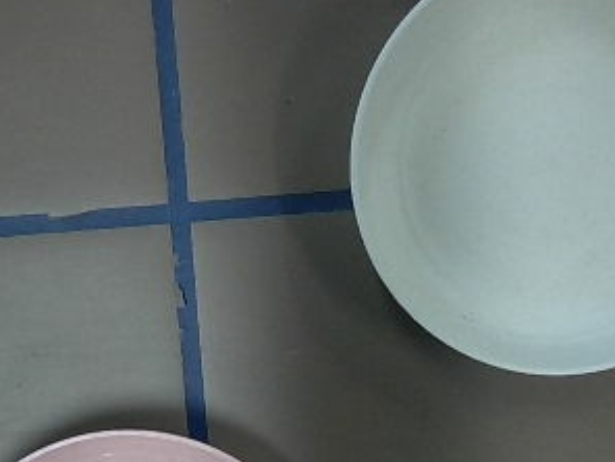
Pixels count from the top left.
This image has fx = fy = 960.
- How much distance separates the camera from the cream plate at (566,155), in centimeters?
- Around 48.6 cm.
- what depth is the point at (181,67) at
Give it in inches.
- Maybe 18.8 in.
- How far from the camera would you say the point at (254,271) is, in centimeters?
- 48.6 cm or so.
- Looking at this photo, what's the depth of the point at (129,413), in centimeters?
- 48.7 cm.
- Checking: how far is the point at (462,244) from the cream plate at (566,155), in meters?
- Best guess: 0.066 m.
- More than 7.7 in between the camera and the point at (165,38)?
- Yep
